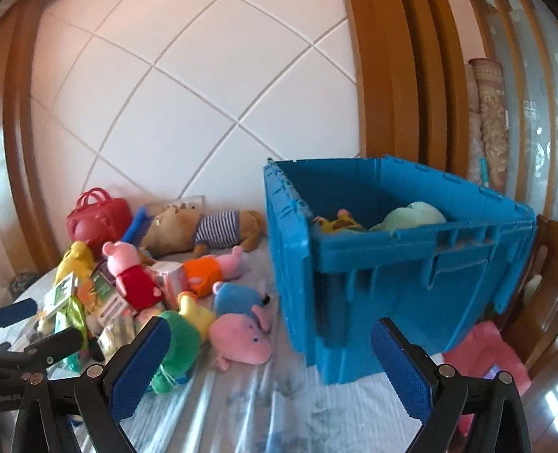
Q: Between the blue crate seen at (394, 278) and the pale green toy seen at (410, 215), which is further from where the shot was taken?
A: The pale green toy is more distant.
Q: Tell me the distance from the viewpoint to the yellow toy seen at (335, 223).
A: 68.6 cm from the camera.
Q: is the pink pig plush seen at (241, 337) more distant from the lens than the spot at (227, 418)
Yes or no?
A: yes
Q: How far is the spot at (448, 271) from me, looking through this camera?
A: Around 22.5 cm.
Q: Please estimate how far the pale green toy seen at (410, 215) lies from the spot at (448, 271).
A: Looks like 17.2 cm.
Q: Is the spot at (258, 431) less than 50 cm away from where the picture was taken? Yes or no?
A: yes
